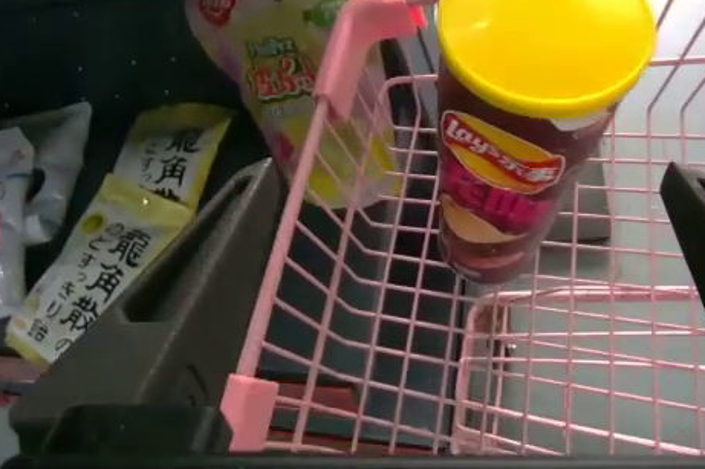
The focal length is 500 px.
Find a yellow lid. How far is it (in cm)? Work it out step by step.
Pixel: (545, 12)
Endpoints: (439, 31), (655, 31)
Apparent size = 655 − 439 = 216 px
Real size ≈ 7.5 cm
Depth = focal length × real size / apparent size = 500 × 7.5 / 216 = 17.4 cm
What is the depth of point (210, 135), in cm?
55.2
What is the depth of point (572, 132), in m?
0.17
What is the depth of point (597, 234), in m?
0.93
